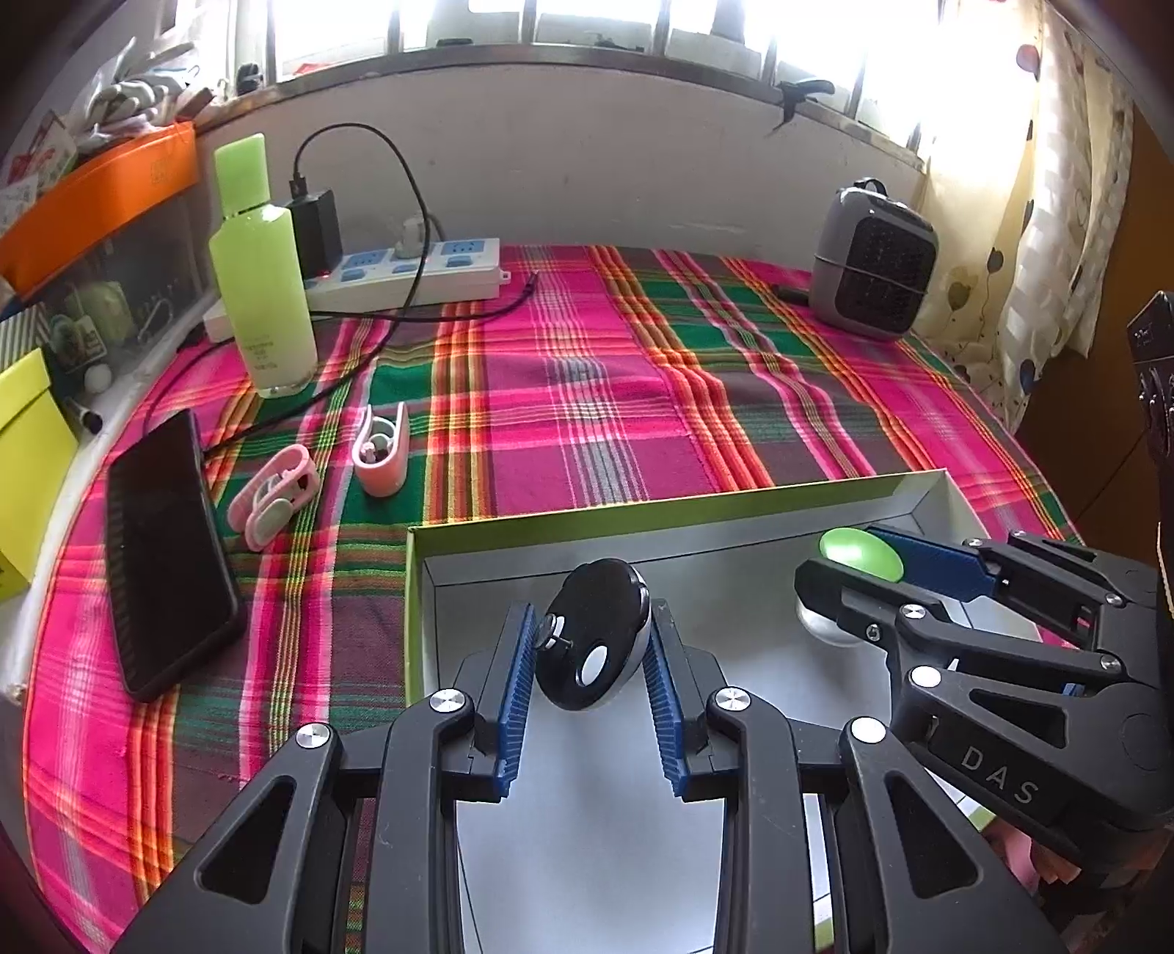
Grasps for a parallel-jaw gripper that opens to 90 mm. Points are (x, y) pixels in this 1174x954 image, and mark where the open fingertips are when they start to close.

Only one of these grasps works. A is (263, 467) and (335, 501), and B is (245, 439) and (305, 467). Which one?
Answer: A

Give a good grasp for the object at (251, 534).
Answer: [[236, 481], [336, 526]]

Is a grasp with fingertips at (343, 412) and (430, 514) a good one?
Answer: Yes

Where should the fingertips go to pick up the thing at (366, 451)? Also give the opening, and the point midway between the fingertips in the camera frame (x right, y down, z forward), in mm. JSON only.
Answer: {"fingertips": [[342, 459], [431, 452]], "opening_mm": 44, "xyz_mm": [-90, -19, 187]}

